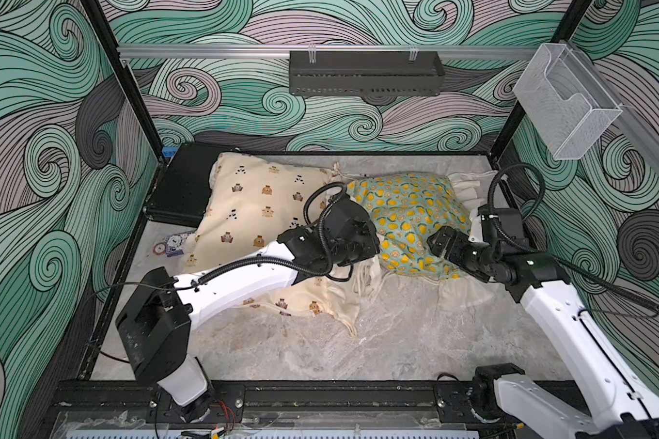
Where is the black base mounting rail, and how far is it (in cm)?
(269, 402), 76.2 cm
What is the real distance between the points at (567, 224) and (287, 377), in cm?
82.1
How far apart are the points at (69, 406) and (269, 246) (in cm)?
62.4
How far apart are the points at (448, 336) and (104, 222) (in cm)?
93.5
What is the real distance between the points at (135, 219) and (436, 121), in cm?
103.3
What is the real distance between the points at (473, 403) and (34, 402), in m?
0.893
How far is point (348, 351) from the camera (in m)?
0.824
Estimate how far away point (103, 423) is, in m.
0.727
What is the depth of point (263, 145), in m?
1.252
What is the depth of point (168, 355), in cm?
43.8
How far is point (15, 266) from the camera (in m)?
0.675
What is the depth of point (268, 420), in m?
0.734
